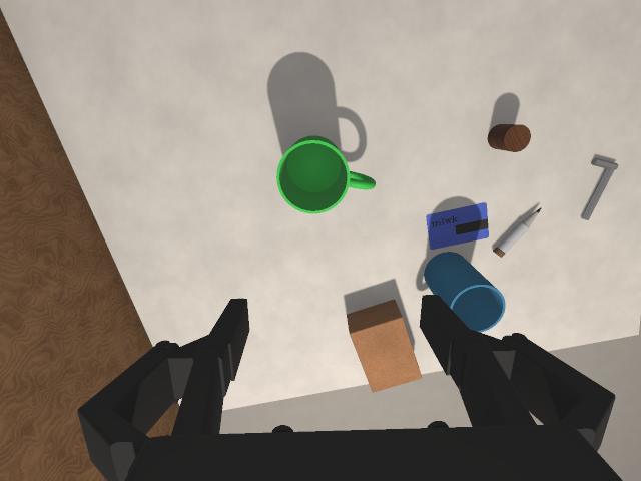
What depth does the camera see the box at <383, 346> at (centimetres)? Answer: 50.5
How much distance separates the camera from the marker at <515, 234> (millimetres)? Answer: 491
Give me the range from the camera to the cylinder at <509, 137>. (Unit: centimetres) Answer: 41.9
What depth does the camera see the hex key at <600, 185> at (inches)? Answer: 18.8
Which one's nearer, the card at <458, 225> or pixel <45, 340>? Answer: pixel <45, 340>
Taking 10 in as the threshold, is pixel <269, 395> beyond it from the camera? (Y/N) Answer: Y
